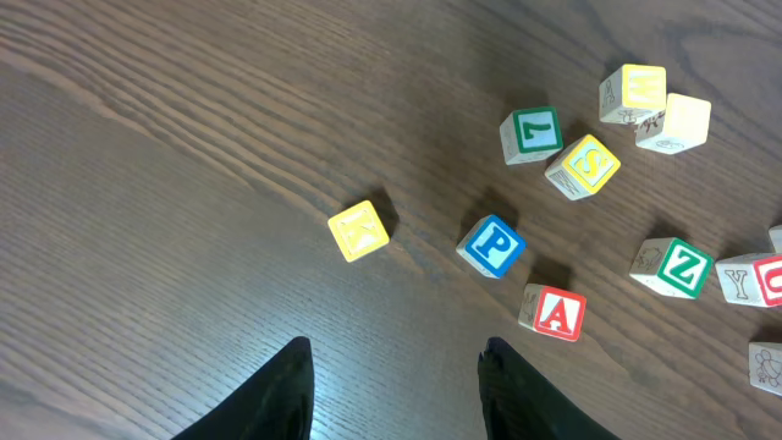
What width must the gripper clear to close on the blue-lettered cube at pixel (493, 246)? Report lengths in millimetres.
32 millimetres
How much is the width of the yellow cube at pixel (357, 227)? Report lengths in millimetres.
29 millimetres
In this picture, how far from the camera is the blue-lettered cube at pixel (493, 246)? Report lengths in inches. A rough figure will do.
10 inches
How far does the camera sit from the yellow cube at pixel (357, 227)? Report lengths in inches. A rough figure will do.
10 inches
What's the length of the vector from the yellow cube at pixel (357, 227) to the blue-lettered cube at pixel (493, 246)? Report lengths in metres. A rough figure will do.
0.09 metres
